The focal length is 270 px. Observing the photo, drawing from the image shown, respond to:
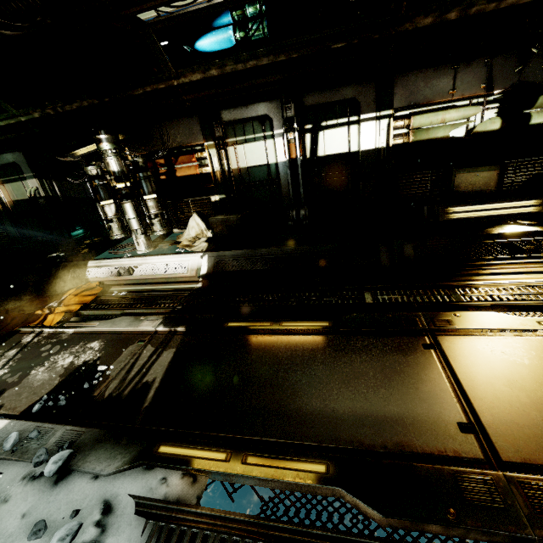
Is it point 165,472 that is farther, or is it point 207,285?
point 207,285

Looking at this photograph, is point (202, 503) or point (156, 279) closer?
point (202, 503)

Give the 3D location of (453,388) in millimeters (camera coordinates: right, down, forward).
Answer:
(1623, 1041, 2422)

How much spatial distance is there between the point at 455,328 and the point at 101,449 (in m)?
3.69

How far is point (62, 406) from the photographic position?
2891mm

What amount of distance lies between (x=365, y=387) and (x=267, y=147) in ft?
17.6

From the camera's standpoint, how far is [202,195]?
6.88m

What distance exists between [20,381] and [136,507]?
2635 millimetres

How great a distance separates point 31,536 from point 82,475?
0.42 m

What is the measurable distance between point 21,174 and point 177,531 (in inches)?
386

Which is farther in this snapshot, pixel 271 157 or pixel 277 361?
pixel 271 157

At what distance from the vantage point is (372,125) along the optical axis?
18.2 feet

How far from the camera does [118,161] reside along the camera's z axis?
212 inches

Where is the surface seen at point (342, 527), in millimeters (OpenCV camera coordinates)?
(915, 3305, 3508)

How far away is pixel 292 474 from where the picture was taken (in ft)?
6.35

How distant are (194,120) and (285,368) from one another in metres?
5.82

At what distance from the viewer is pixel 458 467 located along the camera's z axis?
1826mm

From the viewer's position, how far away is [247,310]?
13.4 feet

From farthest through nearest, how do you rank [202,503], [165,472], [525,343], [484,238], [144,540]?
[484,238], [202,503], [525,343], [165,472], [144,540]

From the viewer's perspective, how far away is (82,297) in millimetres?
5148

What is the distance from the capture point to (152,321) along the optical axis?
4121 mm

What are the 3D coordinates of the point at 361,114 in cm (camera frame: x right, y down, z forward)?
(183, -317, 550)

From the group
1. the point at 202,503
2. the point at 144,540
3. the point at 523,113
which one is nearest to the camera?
the point at 144,540
